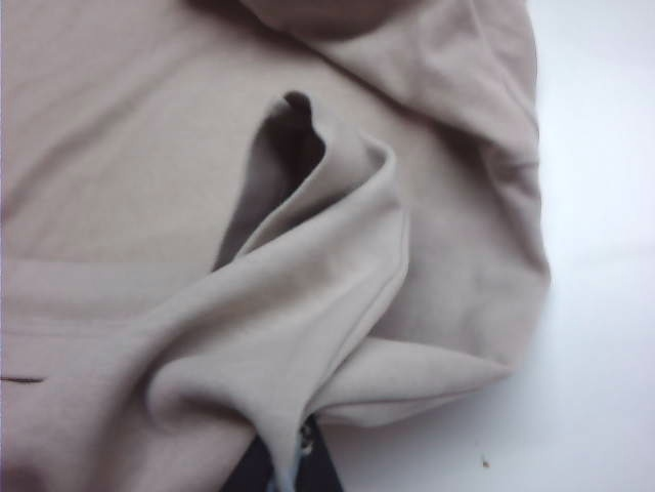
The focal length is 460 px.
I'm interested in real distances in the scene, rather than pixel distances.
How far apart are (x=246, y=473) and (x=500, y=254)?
127mm

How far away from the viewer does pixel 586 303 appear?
0.528 feet

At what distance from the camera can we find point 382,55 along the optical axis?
0.20 meters

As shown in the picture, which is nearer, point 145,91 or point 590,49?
point 590,49

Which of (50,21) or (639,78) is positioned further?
(50,21)

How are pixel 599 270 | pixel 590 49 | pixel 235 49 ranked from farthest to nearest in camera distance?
pixel 235 49, pixel 590 49, pixel 599 270

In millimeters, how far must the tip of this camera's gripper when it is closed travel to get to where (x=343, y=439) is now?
85

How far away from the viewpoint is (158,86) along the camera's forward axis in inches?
10.03

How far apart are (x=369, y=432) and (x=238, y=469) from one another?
10.1cm

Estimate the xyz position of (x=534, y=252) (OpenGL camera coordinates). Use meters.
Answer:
(0.071, -0.003, -0.166)

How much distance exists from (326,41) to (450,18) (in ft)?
0.21

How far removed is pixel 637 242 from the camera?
16.1 cm

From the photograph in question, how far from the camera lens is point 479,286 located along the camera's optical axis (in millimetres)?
173

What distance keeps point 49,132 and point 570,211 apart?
275 mm

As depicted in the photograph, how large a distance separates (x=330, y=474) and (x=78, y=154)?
244 millimetres

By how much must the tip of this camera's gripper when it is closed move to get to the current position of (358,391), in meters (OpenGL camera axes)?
(0.015, 0.003, -0.012)

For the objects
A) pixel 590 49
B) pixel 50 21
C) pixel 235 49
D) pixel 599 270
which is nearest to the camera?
pixel 599 270

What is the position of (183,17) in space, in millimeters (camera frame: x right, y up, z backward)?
(-84, 128, -264)

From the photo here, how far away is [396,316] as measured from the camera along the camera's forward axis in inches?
7.06

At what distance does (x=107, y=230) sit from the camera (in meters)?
0.24

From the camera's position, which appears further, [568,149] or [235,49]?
[235,49]

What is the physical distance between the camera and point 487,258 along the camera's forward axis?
0.573 feet

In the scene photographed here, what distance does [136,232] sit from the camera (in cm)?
23.2

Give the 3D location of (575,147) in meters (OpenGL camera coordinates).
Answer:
(0.092, 0.037, -0.177)

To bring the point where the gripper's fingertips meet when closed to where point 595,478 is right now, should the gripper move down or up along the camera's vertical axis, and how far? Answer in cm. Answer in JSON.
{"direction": "down", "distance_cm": 3.6}

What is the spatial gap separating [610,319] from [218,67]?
0.21 metres

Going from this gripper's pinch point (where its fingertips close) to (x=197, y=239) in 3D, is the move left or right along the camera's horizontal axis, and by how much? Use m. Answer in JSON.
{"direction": "left", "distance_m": 0.055}
